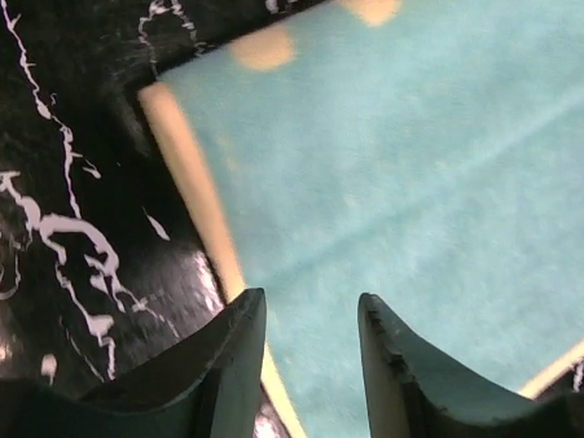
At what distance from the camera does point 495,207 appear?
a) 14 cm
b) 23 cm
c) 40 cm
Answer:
b
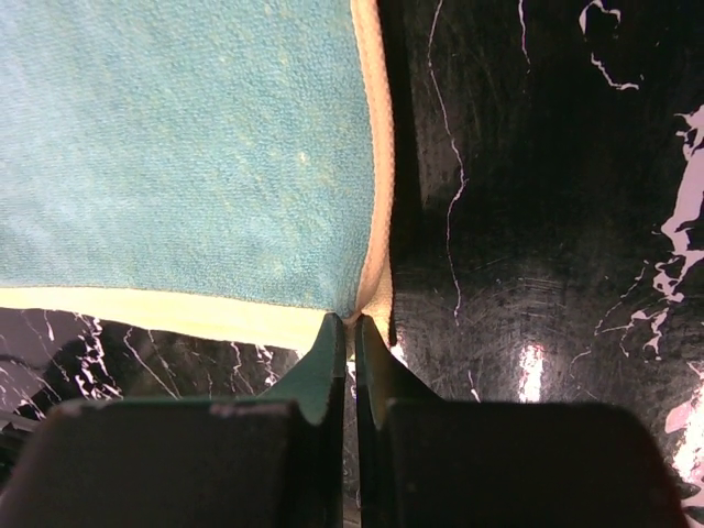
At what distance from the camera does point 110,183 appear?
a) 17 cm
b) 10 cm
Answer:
a
